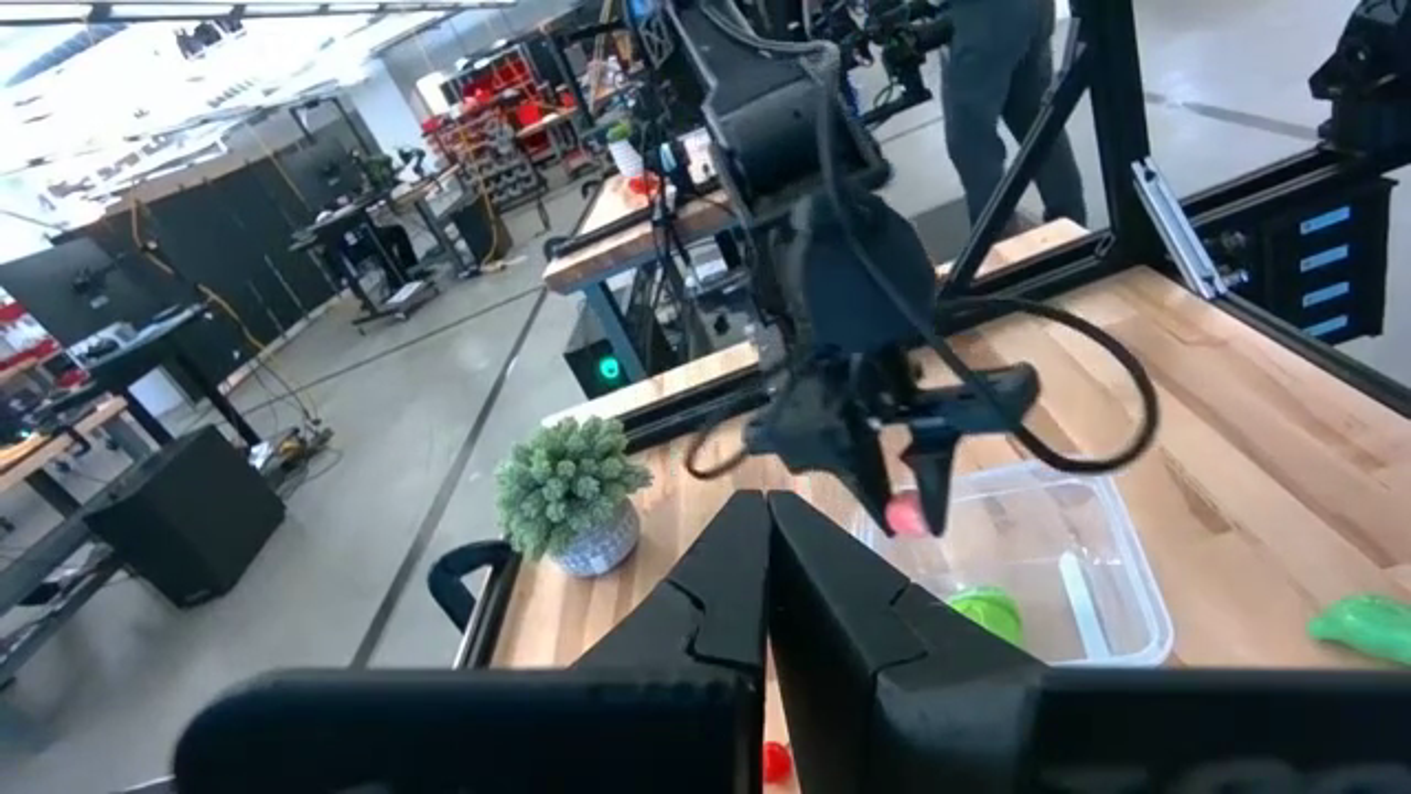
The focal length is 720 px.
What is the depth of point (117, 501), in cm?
253.2
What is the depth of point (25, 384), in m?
3.015
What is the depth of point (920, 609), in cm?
6.9
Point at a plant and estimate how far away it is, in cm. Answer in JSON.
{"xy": [565, 477], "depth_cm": 61.4}
